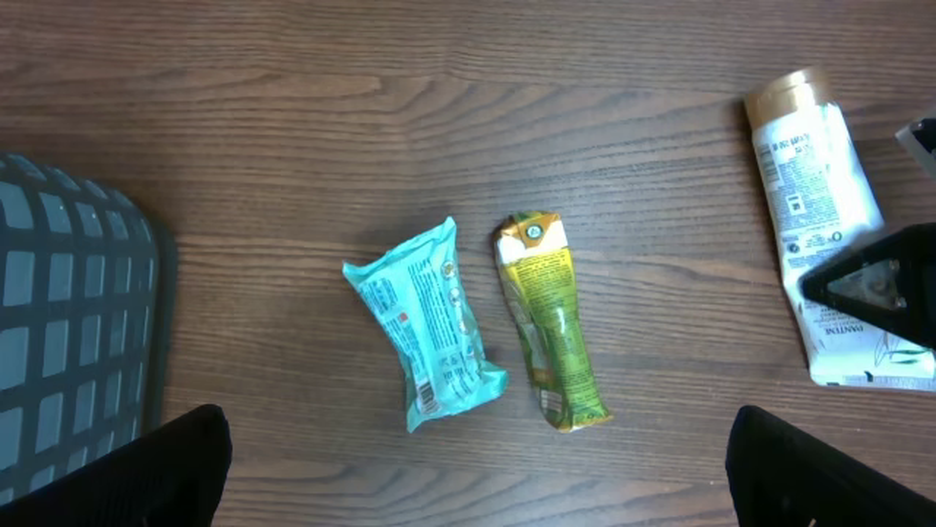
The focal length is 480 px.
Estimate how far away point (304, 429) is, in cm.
34.7
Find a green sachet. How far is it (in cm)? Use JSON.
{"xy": [549, 318], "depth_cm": 28.5}
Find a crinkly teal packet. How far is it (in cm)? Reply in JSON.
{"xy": [426, 325], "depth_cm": 31.5}
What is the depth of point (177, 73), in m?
0.349
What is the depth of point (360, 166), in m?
0.346
